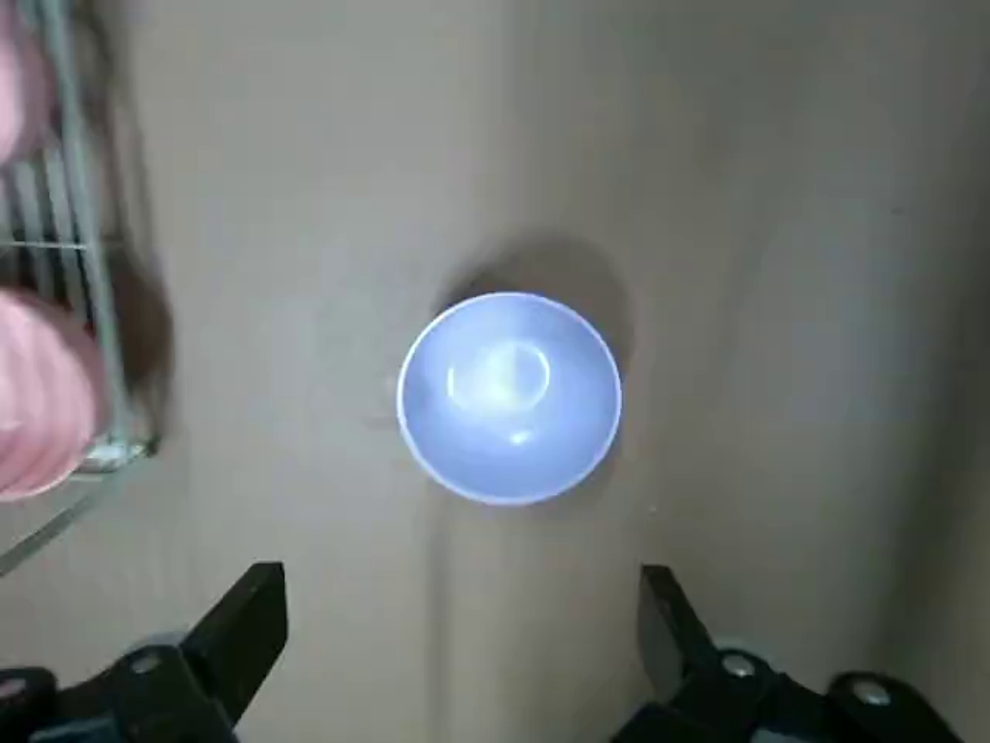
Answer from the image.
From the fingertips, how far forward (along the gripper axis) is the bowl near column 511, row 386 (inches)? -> 10.0 inches
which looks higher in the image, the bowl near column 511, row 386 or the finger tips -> The bowl near column 511, row 386
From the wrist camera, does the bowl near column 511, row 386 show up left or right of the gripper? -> Right
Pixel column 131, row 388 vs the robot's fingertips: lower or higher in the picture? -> Higher
